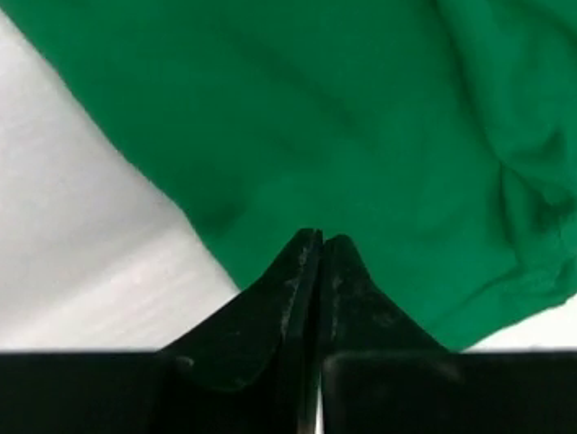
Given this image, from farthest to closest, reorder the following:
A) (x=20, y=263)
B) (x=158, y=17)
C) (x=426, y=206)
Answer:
1. (x=426, y=206)
2. (x=20, y=263)
3. (x=158, y=17)

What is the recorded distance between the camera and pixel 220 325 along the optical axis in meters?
0.093

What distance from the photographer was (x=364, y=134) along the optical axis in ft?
0.583

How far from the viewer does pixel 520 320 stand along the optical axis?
0.227m

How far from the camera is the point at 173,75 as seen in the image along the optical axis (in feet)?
0.506

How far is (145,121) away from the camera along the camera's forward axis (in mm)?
157

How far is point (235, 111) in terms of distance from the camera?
0.164 meters

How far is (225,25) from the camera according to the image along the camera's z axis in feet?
0.501

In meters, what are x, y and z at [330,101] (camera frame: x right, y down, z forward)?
(0.011, -0.031, 0.170)

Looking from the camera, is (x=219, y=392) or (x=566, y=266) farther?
(x=566, y=266)

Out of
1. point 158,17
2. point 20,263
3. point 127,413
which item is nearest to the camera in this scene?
point 127,413

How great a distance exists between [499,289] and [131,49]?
14.5 cm

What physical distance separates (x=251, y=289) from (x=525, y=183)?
0.424 ft

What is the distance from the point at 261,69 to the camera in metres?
0.160

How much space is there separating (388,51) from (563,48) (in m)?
0.058

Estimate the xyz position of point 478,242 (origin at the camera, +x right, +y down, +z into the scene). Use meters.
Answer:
(0.063, 0.008, 0.208)

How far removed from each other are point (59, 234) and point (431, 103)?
0.347 feet

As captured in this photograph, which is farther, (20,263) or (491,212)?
(491,212)

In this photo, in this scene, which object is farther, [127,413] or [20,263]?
[20,263]

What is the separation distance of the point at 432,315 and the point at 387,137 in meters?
0.069

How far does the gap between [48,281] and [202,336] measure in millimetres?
98

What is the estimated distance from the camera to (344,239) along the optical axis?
0.140 meters

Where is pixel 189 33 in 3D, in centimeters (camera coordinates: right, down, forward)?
(-2.3, -4.3, 15.1)
